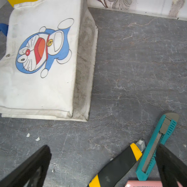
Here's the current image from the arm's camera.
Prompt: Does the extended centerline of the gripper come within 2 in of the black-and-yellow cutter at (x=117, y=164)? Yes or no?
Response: No.

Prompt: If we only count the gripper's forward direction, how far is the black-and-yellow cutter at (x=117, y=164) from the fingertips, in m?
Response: 0.075 m.

